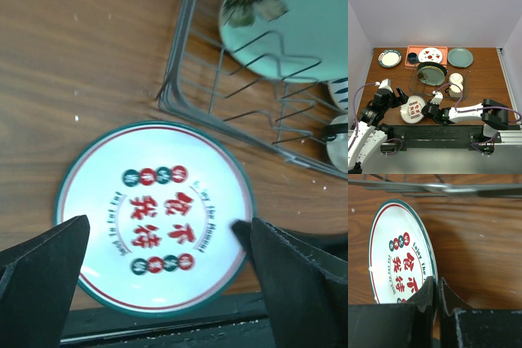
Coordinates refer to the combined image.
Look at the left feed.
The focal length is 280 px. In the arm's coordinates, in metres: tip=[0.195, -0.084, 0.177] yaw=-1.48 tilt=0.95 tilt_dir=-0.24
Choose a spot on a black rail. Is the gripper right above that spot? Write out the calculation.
Black rail: at (165, 330)
Where the gripper would land: (111, 204)
Error right in the picture ≈ 0.068 m
Error up in the picture ≈ -0.150 m
Picture right, in the arm's axes = (cos(yaw), sin(yaw)) = (cos(-1.48), sin(-1.48)) = (0.091, -0.996)
Picture up, in the arm's axes = (-sin(yaw), cos(yaw)) = (0.996, 0.091)
Move = error right × picture right + error up × picture up = 0.068 × (0.091, -0.996) + (-0.150) × (0.996, 0.091) = (-0.143, -0.081) m
Target = tip + move = (0.195, -0.084) + (-0.143, -0.081) = (0.052, -0.165) m
Distance to move = √((-0.143)² + (-0.081)²) = 0.164 m
Lined up (within 0.02 m)? 0.164 ≥ 0.02, so no
